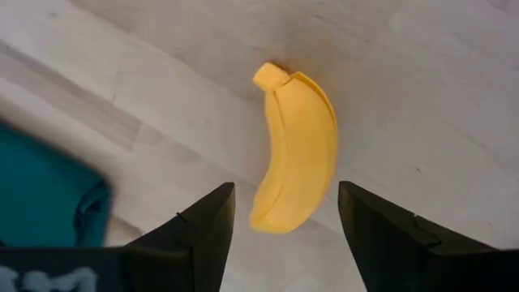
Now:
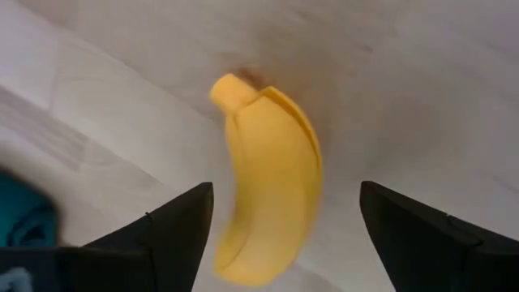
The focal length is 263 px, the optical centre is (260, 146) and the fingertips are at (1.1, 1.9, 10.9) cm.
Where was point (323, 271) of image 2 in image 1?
[337, 225]
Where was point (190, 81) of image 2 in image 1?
[233, 71]
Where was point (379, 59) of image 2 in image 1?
[378, 49]
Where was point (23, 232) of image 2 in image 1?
[87, 204]
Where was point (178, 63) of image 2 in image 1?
[223, 57]
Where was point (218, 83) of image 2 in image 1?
[260, 70]
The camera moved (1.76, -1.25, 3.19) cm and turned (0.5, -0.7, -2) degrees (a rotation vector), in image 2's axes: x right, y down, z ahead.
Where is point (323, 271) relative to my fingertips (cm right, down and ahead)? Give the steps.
Same point in image 1: (337, 225)
Lens distortion: small
Without the rotation = (337, 225) rotated by (-0.5, 0.7, 2) degrees = (338, 231)
Parallax in y = 231 − 271 = -40 px
Pixels from centre = 231 − 146 = 85 px
Depth = (focal length × move down − pixels from centre × move ahead) ÷ parallax = (263 × (-1.25) − 85 × 3.19) ÷ (-40) = (-328.75 − 271.15) ÷ (-40) = -599.9 ÷ (-40) = 15.0 cm
Right of the camera = (x − centre x) × depth ÷ focal length = (323 − 260) × 15.0 ÷ 263 = 3.6 cm
Down from the camera = (y − centre y) × depth ÷ focal length = (271 − 146) × 15.0 ÷ 263 = 7.1 cm
From the fingertips = (right, down, depth) − fingertips = (3.6, 7.1, 15.0) − (1.1, 1.9, 10.9) = (2.5, 5.2, 4.1) cm
Between the fingers? no
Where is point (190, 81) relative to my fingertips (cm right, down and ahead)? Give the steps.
Same point in image 1: (233, 71)
Lens distortion: small
Without the rotation = (233, 71) rotated by (-0.5, 0.7, 2) degrees = (239, 73)
Parallax in x = 239 − 190 = 49 px
Pixels from centre = 239 − 260 = -21 px
Depth = (focal length × move right − pixels from centre × move ahead) ÷ parallax = (263 × 1.76 − (-21) × 3.19) ÷ 49 = (462.88 − (-66.99)) ÷ 49 = 529.87 ÷ 49 = 10.8 cm
Right of the camera = (x − centre x) × depth ÷ focal length = (190 − 260) × 10.8 ÷ 263 = -2.9 cm
Down from the camera = (y − centre y) × depth ÷ focal length = (81 − 146) × 10.8 ÷ 263 = -2.7 cm
From the fingertips = (right, down, depth) − fingertips = (-2.9, -2.7, 10.8) − (1.1, 1.9, 10.9) = (-4.0, -4.6, -0.1) cm
Between the fingers? no
